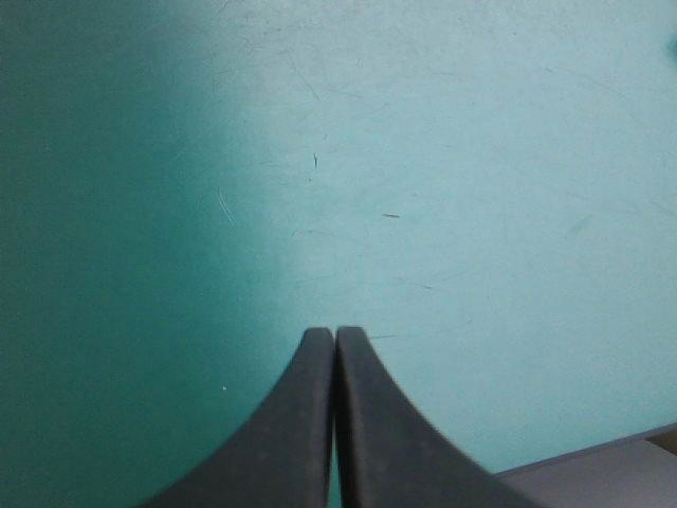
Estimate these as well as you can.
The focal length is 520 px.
camera range to the surface at <427, 141> ... 29.0 cm.
range the surface at <427, 141> to the surface at <538, 269> ... 8.9 cm.
distance from the surface at <532, 262> to the surface at <94, 481> ... 22.6 cm.
